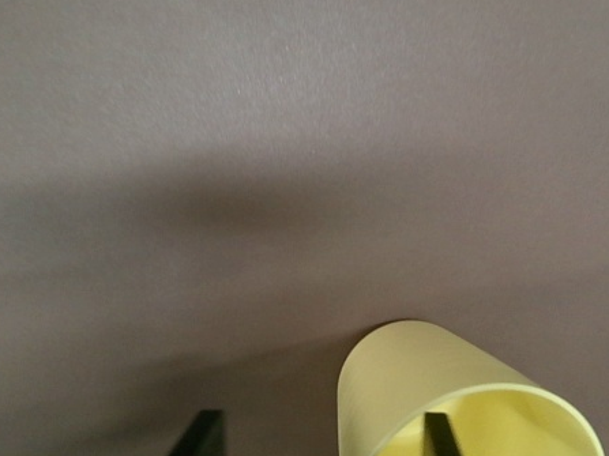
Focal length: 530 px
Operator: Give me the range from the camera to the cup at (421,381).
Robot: It's 152 mm away.
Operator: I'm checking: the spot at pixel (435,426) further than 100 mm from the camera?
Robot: yep
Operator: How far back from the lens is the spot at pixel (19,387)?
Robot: 210 mm from the camera.
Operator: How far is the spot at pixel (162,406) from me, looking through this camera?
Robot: Depth: 218 mm.
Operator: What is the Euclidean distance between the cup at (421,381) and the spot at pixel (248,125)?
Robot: Estimated: 111 mm.
